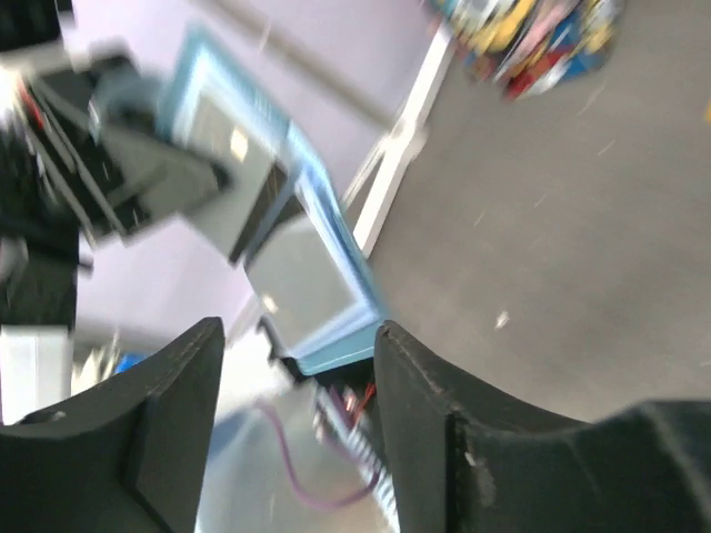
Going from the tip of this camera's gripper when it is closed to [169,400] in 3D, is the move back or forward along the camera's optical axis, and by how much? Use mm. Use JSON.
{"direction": "back", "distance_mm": 64}

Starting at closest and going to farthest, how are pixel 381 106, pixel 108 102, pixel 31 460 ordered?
pixel 31 460
pixel 108 102
pixel 381 106

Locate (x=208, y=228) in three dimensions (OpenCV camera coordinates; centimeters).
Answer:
(-8.0, -2.1, 25.4)

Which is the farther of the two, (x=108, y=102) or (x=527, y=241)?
(x=527, y=241)

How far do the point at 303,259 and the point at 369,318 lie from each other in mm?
40

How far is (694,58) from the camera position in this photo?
17.45 inches

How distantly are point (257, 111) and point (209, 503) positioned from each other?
753mm

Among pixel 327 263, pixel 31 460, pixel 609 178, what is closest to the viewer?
pixel 31 460

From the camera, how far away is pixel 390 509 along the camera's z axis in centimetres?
51.3

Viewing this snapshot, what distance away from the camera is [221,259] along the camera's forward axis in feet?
2.581

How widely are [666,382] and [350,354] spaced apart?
0.287 m

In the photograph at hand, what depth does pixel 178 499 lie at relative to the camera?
90 millimetres

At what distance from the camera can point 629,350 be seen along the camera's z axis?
1.333 feet

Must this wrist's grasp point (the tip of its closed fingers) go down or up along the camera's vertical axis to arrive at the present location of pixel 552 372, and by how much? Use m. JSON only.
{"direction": "down", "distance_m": 0.074}

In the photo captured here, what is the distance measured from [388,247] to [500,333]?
0.669ft

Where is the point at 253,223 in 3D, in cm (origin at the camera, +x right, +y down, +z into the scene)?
(-5.0, -2.1, 22.9)

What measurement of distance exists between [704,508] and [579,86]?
559 millimetres

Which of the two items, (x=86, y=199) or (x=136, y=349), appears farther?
(x=136, y=349)

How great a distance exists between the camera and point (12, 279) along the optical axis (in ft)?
1.030

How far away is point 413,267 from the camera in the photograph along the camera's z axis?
0.601 meters

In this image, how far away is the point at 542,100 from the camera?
54.1 centimetres

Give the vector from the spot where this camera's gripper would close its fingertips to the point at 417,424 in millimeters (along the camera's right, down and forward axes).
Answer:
(30, 9, -58)

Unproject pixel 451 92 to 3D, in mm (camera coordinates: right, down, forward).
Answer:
(124, -228, 648)

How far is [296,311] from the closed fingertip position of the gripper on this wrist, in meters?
0.090

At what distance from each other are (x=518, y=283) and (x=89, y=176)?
0.398 meters

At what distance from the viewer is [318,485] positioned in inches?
23.54

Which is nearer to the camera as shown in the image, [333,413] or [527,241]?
[527,241]
